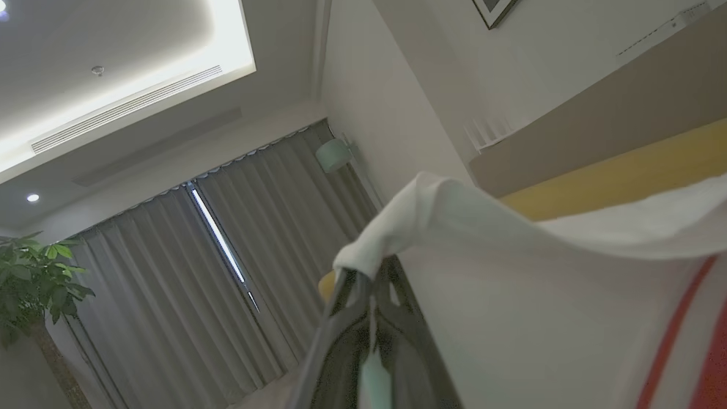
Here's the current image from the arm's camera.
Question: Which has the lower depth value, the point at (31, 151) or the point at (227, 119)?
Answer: the point at (31, 151)

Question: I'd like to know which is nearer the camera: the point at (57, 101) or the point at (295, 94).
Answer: the point at (57, 101)

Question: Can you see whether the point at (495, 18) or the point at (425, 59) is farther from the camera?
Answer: the point at (425, 59)

